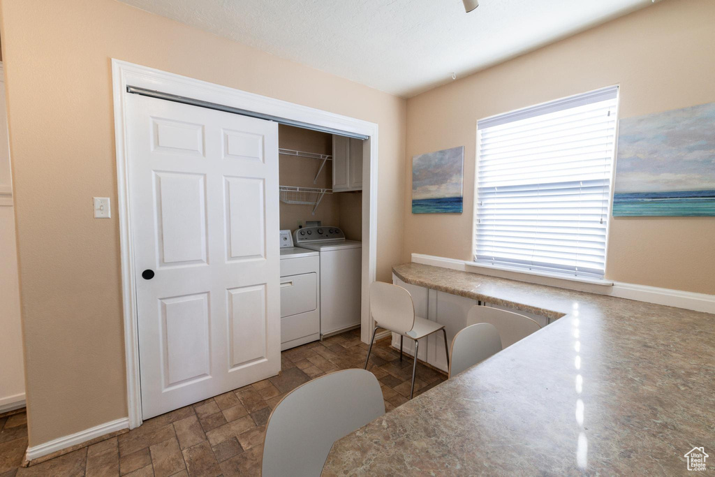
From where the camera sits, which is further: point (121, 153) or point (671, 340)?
point (121, 153)

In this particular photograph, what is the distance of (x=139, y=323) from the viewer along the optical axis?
71.7 inches

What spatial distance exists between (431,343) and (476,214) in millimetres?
1142

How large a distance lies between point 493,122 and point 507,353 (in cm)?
196

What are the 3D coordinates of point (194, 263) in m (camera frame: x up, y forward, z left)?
(-0.17, 2.00, 1.09)

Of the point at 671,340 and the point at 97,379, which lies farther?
the point at 97,379

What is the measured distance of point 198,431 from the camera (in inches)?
70.4

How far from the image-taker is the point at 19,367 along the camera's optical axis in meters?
1.91

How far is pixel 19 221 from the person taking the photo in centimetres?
149

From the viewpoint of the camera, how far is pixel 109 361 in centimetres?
173

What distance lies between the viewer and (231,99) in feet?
6.71

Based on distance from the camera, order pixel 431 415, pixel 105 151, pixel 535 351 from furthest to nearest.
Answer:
pixel 105 151 → pixel 535 351 → pixel 431 415

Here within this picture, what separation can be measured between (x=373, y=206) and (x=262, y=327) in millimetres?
1453

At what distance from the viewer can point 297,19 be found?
1.82 m

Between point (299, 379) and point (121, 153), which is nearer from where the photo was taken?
point (121, 153)

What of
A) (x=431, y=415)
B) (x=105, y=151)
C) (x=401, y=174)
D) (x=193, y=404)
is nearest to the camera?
(x=431, y=415)

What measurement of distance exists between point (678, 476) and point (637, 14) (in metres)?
2.29

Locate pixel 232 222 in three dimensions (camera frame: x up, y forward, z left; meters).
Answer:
(0.11, 2.14, 0.89)

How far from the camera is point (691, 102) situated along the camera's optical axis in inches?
61.2

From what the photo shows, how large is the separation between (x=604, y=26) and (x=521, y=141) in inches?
29.7

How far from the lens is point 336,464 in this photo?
0.58m

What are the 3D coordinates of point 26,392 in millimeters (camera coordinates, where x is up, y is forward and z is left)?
(-788, 1532, 1692)

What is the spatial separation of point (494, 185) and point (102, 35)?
2.70 meters
